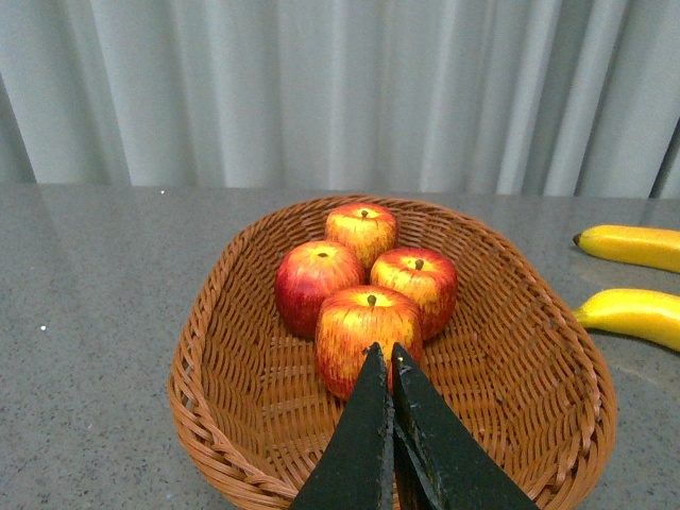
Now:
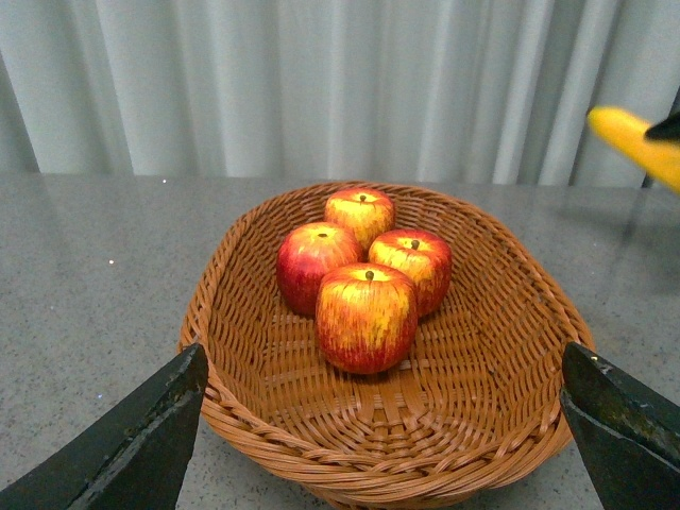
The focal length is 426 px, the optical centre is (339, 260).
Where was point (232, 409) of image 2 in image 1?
[224, 454]
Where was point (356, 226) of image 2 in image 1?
[357, 244]
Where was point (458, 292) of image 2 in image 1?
[463, 312]
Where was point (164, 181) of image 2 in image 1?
[162, 192]
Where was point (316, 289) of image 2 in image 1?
[315, 312]
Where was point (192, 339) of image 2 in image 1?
[184, 371]
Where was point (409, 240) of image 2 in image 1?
[413, 260]
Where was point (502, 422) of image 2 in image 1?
[512, 457]
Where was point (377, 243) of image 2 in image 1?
[380, 263]
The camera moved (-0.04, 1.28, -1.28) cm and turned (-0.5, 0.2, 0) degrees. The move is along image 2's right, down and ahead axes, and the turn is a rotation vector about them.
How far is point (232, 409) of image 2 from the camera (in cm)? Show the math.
Same point in image 1: (224, 454)
Lens distortion: small
Without the rotation = (224, 454) rotated by (0.5, -0.2, 0) degrees = (223, 450)
Parallax in y = 450 - 409 = 41 px
Pixels from centre = 450 - 260 = 190 px
Depth = (focal length × move down - pixels from centre × move ahead) / parallax = (426 × 1.28 - 190 × (-1.28)) / 41 = (545.28 - (-243.2)) / 41 = 788.48 / 41 = 19.2 cm
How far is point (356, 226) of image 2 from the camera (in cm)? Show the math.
Same point in image 1: (357, 244)
Lens distortion: small
Without the rotation = (357, 244) rotated by (0.5, -0.2, 0) degrees = (356, 240)
Parallax in y = 240 - 226 = 14 px
Pixels from centre = 240 - 260 = -20 px
Depth = (focal length × move down - pixels from centre × move ahead) / parallax = (426 × 1.28 - (-20) × (-1.28)) / 14 = (545.28 - 25.6) / 14 = 519.68 / 14 = 37.1 cm
